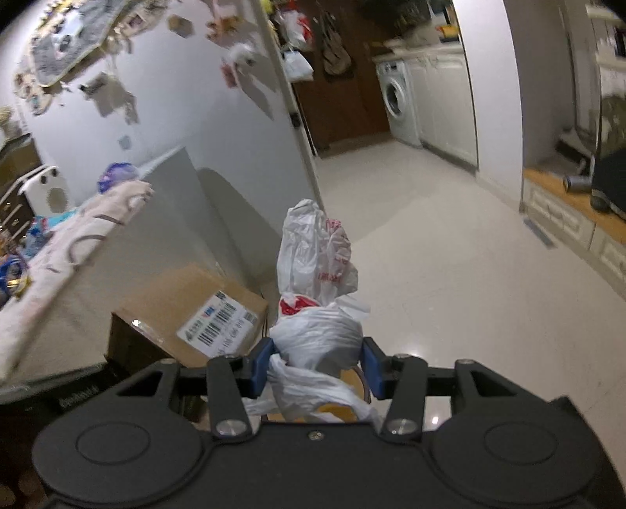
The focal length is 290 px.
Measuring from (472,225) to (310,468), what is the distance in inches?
60.59

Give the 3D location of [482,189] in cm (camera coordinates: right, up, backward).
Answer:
(102.7, 52.2, -158.6)

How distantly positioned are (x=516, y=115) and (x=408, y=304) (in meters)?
1.080

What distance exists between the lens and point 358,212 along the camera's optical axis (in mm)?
1736

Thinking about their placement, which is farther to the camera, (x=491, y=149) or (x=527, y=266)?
(x=491, y=149)

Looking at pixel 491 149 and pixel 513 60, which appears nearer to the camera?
pixel 513 60

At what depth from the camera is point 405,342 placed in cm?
94.5

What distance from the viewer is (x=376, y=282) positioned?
1.215m

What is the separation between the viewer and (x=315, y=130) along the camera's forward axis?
2.937 metres

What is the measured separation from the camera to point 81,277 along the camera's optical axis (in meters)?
0.316

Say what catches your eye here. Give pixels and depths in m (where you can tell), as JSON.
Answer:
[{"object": "pale floor", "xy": [449, 255], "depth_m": 1.216}, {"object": "low wooden-topped cabinet", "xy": [567, 204]}]

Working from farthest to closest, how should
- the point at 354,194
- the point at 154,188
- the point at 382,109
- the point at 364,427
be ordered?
the point at 382,109
the point at 354,194
the point at 154,188
the point at 364,427

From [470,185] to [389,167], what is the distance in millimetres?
739

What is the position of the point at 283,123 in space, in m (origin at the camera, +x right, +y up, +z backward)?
(-0.142, 0.575, -1.019)

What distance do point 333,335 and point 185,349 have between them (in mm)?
104

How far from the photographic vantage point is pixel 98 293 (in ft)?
1.147

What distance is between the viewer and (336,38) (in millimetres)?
2337

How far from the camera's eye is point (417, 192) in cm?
176.5
